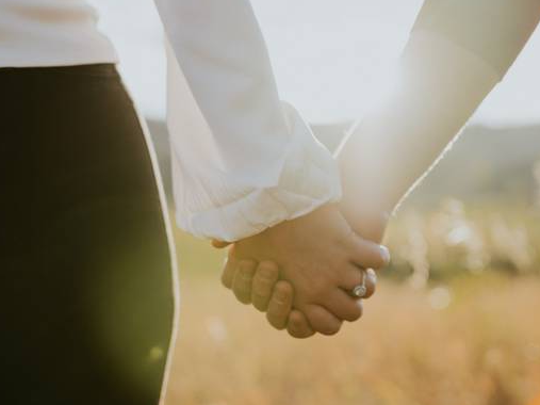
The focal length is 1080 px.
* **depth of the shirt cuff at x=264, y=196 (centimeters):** 84.4
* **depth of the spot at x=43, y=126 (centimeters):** 79.6
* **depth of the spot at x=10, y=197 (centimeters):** 78.7
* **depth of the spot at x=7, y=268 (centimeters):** 78.9
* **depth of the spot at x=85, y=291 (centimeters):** 81.0
